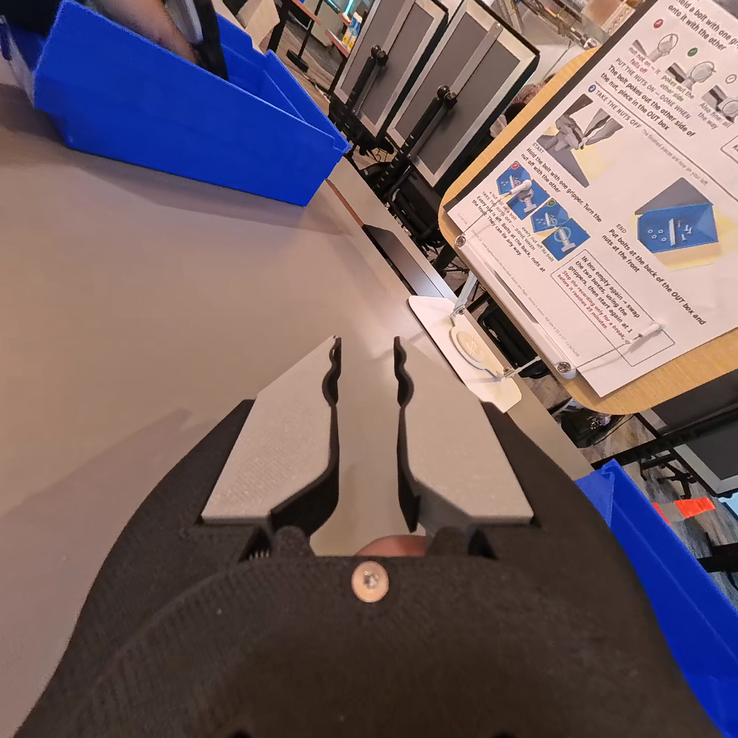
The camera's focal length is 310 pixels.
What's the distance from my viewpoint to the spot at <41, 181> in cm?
22.6 centimeters
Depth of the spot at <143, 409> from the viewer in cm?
18.1 centimeters
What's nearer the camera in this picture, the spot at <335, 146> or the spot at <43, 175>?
the spot at <43, 175>
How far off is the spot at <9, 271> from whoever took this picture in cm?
18.1 centimeters
